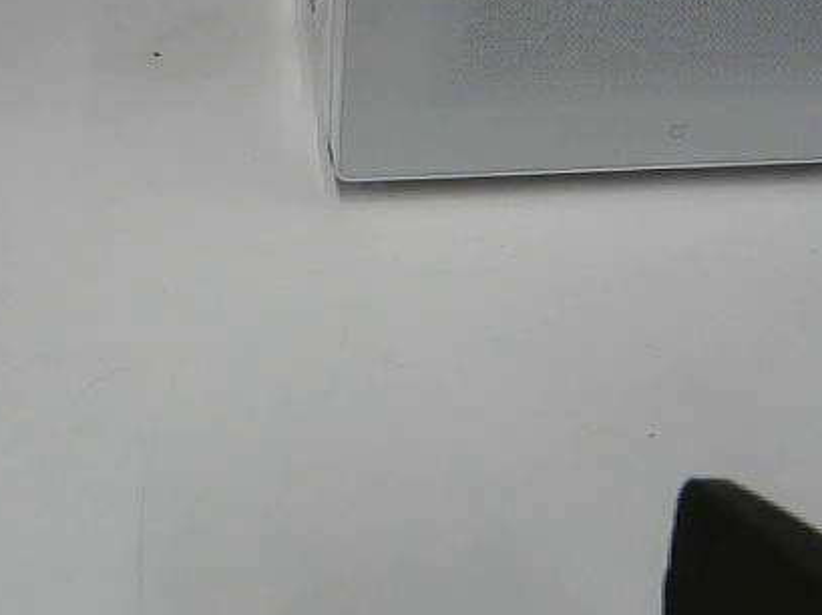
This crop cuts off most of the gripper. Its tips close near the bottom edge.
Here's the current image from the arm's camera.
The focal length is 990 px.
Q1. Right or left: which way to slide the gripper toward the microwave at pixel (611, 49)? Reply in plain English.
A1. The answer is right.

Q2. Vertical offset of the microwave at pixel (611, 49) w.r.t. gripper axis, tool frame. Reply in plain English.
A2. The microwave at pixel (611, 49) is 34 mm up.

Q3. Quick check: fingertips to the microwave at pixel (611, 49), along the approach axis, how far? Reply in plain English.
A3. It's 411 mm.

